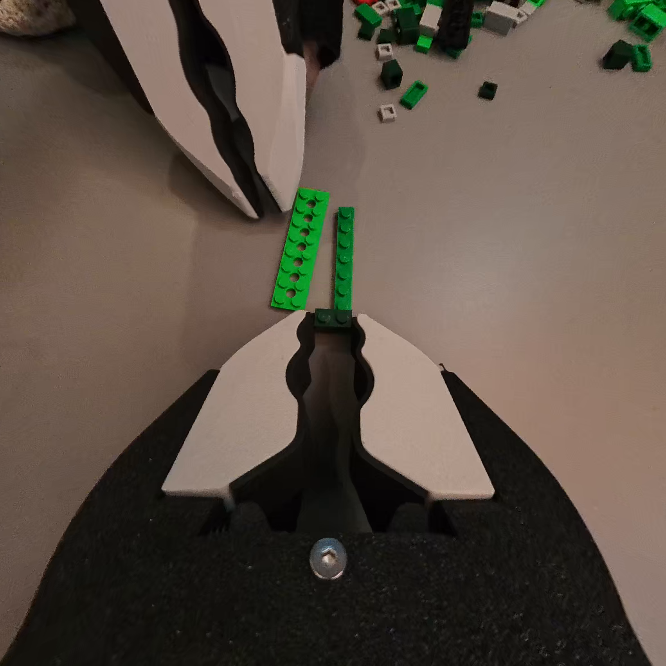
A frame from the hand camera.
[INFO] deeper object, the spot at pixel x=176, y=183 vs the spot at pixel x=348, y=406: spot at pixel x=176, y=183
[INFO] distance the small dark green brick at pixel x=332, y=317 to the narrow green strip at pixel x=343, y=257 (cm): 3.2
[INFO] the spot at pixel x=274, y=593 distance from lens (cm): 4.5
[INFO] the narrow green strip at pixel x=343, y=257 depth (from camera) (cm): 15.1
[INFO] lens-to-small dark green brick at pixel x=332, y=317 distance (cm): 13.8
[INFO] the spot at pixel x=232, y=649 camera range (cm): 4.0
